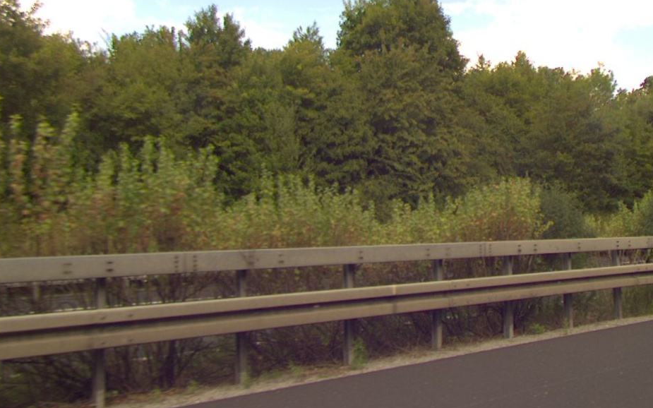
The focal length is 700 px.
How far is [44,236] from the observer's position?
6.94 metres

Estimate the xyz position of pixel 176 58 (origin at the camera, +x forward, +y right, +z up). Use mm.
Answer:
(32284, -6665, 6300)

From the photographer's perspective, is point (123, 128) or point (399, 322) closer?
point (399, 322)

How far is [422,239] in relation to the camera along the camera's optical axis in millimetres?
9119

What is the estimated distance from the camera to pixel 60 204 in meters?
6.11

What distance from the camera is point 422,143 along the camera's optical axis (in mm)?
36655

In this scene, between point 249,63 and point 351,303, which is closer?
point 351,303

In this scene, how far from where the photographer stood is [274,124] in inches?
1237

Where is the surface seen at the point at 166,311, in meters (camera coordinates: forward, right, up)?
(6.07, -1.34, -0.88)

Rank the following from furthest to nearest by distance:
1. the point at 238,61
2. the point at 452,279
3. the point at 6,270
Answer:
the point at 238,61 → the point at 452,279 → the point at 6,270

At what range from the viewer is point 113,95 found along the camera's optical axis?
28.4 metres

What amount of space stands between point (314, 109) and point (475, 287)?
89.9 feet

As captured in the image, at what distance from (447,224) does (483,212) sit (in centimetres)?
88

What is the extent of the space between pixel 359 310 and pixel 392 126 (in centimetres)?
3100

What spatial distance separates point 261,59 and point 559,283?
24853mm

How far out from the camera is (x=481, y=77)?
52740mm

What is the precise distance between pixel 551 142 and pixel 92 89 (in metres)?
28.3

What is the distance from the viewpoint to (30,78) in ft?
84.1

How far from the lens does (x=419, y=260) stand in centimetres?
903

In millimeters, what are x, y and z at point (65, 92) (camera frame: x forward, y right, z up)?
(30409, -10836, 4494)

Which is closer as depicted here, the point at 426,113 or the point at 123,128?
the point at 123,128

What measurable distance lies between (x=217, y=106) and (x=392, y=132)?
10.3 metres

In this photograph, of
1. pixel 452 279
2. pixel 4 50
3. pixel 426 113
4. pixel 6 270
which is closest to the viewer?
pixel 6 270
